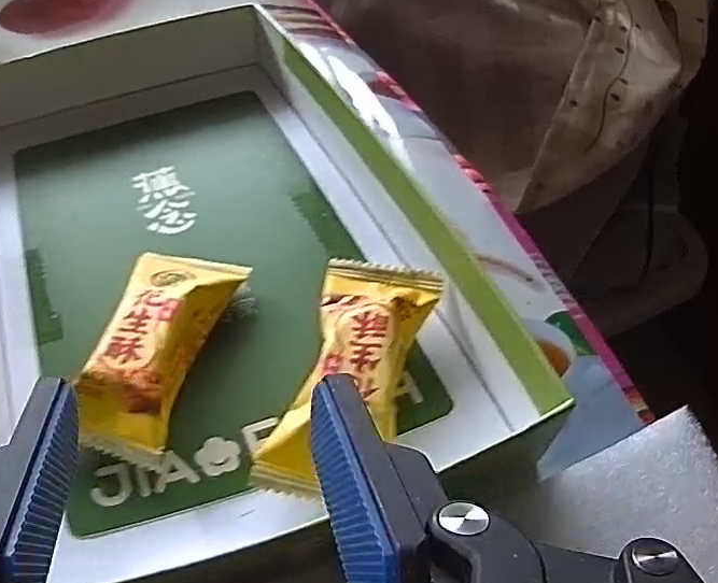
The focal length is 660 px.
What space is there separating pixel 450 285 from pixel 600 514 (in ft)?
0.279

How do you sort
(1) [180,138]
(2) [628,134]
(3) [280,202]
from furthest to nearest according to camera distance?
(2) [628,134] → (1) [180,138] → (3) [280,202]

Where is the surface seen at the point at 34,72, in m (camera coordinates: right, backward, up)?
(-0.147, -0.266, 0.101)

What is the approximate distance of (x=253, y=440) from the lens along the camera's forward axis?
0.620 ft

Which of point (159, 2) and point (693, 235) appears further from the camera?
point (693, 235)

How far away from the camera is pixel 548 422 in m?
0.163

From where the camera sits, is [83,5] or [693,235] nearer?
[83,5]

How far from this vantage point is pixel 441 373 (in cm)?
20.7

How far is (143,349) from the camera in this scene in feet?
0.597

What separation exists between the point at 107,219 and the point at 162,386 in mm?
95

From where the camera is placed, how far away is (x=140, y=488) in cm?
17.5

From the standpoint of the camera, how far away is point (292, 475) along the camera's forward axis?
6.79 inches

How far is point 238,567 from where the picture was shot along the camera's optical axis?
0.142 m

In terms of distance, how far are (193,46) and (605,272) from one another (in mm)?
513

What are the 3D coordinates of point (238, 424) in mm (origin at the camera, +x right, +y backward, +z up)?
(-34, -192, -40)

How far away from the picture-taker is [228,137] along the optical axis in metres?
0.280

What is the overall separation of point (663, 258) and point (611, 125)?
0.215 m

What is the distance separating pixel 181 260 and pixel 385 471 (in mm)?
150

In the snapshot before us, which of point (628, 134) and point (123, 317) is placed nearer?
point (123, 317)

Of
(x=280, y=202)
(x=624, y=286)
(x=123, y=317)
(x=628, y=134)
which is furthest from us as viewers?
(x=624, y=286)

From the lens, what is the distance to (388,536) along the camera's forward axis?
3.27 inches

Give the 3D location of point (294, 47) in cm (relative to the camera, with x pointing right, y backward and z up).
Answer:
(-2.5, -27.1, 10.4)

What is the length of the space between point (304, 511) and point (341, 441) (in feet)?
0.267
